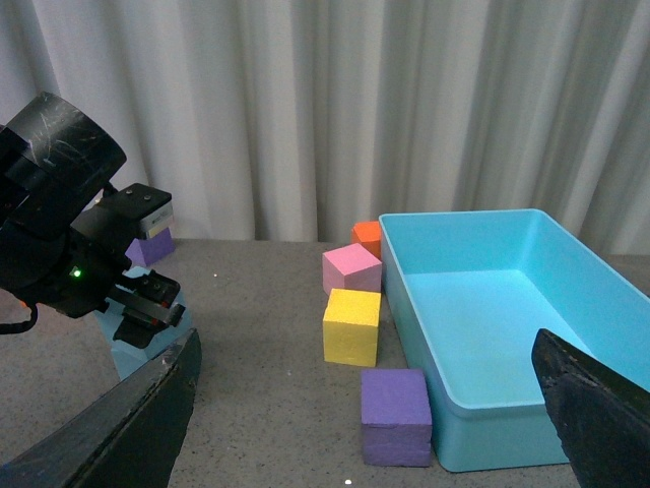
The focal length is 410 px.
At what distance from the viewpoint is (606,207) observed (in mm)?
678

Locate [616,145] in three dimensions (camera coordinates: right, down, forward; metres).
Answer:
(0.455, -0.161, 0.625)

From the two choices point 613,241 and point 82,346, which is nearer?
point 82,346

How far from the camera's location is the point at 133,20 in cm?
56.3

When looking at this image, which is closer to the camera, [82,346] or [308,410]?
[308,410]

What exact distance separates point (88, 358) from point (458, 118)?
23.24 inches

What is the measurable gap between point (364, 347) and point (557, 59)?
1.545ft

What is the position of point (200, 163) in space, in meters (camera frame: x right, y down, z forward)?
(-0.199, -0.137, 0.644)

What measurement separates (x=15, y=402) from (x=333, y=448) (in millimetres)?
336

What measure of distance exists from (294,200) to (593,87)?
0.483 meters

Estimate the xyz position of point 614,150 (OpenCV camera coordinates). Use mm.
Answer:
(454, -154, 629)

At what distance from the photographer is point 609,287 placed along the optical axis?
0.439 meters

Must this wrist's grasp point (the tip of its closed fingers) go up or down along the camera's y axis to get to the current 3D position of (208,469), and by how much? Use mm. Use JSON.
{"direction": "down", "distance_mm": 172}

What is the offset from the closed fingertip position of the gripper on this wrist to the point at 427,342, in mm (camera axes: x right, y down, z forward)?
(80, 58, 249)

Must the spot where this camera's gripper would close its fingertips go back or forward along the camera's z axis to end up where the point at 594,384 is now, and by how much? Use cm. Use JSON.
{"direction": "back", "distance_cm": 2.2}

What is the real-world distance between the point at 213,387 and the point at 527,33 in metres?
0.630

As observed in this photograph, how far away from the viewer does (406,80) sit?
0.626 m

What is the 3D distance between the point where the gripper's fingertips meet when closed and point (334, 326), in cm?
34.0

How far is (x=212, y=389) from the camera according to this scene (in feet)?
1.410

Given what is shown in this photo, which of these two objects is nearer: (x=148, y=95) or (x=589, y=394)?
(x=589, y=394)

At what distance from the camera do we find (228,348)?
0.483 m

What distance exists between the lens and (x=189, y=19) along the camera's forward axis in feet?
1.741

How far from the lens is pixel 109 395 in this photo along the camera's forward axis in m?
0.074

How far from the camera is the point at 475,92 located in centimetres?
57.7

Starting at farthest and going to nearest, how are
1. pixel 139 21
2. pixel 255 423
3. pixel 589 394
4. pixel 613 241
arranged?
pixel 613 241
pixel 139 21
pixel 255 423
pixel 589 394

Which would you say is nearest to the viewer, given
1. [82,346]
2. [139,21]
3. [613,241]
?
[82,346]

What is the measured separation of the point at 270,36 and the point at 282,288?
0.351m
